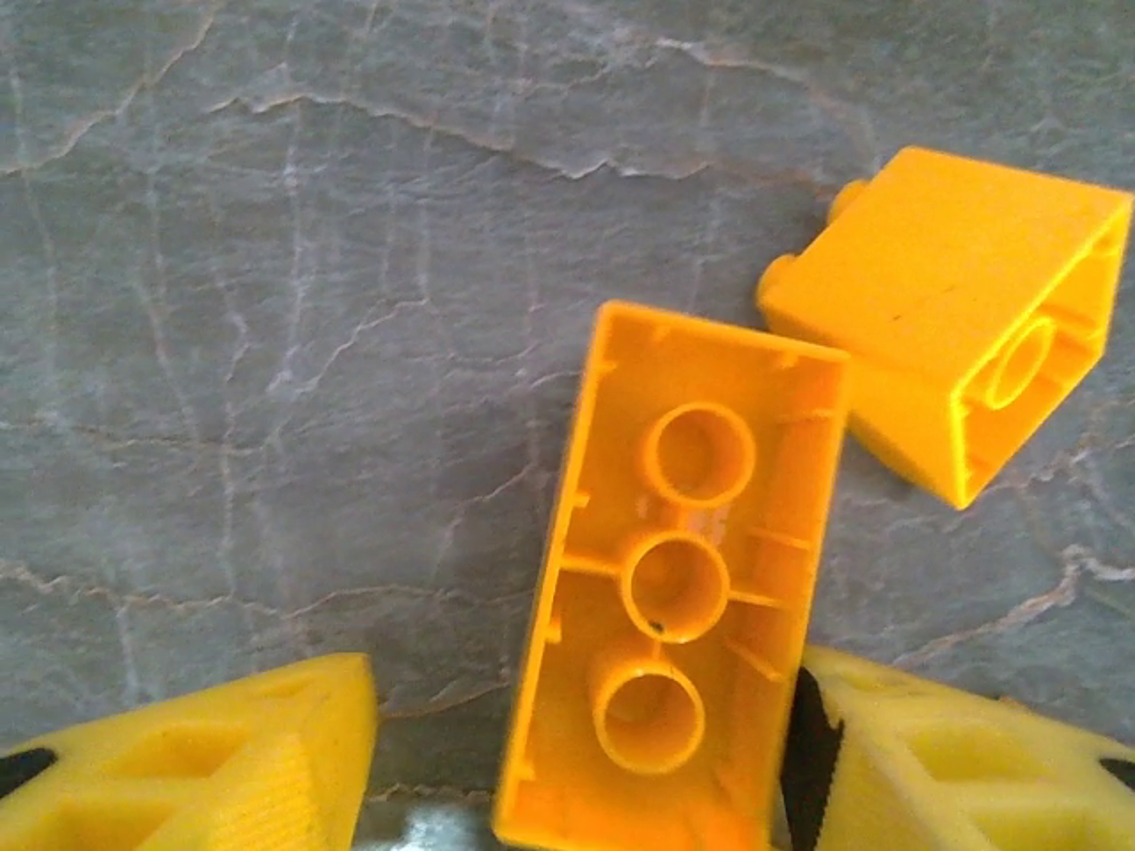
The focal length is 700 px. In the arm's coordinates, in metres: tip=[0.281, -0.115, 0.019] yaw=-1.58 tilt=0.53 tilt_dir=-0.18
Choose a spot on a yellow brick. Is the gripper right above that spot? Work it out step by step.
Yellow brick: pixel (681, 584)
Where the gripper would land: (567, 685)
Offset right in the image ≈ 0.014 m
Offset up in the image ≈ 0.014 m
Image right, in the arm's axes = (cos(yaw), sin(yaw)) = (cos(-1.58), sin(-1.58)) = (-0.009, -1.000)
Image up, in the arm's axes = (-sin(yaw), cos(yaw)) = (1.000, -0.009)
Move = offset right × image right + offset up × image up = 0.014 × (-0.009, -1.000) + 0.014 × (1.000, -0.009) = (0.014, -0.014) m
New position = tip + move = (0.281, -0.115) + (0.014, -0.014) = (0.295, -0.129) m
Length of the move = √(0.014² + (-0.014)²) = 0.01980 m
Lined up (within 0.02 m)? 0.01980 < 0.02, so yes
